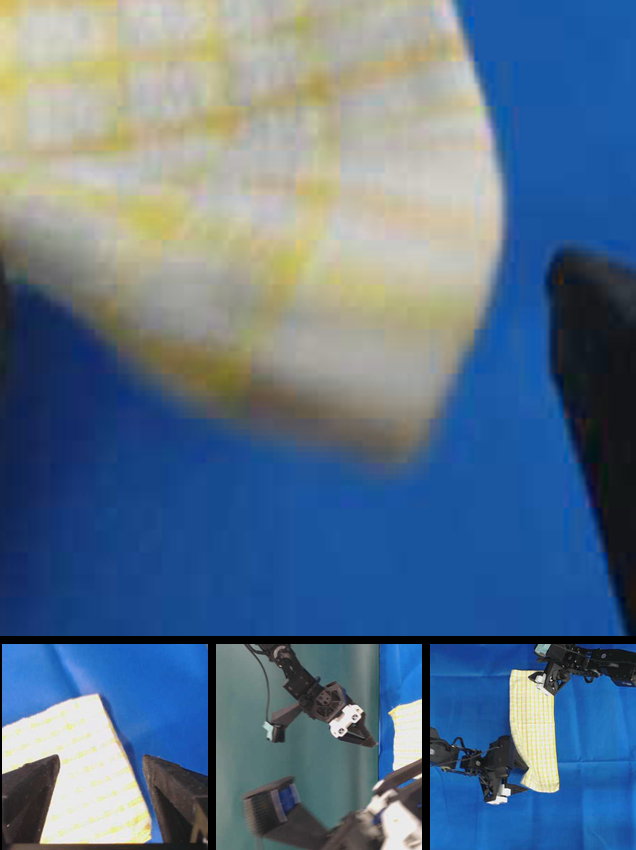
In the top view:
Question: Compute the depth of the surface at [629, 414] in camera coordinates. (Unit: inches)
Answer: Approximately 5.5 inches.

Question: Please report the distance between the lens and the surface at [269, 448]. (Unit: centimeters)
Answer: Depth: 21.8 centimeters.

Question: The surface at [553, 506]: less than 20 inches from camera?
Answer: yep

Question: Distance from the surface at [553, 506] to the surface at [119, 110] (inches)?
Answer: About 2.9 inches.

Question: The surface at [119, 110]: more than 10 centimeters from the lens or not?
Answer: yep

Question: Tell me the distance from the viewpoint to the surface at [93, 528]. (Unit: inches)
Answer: About 8.3 inches.

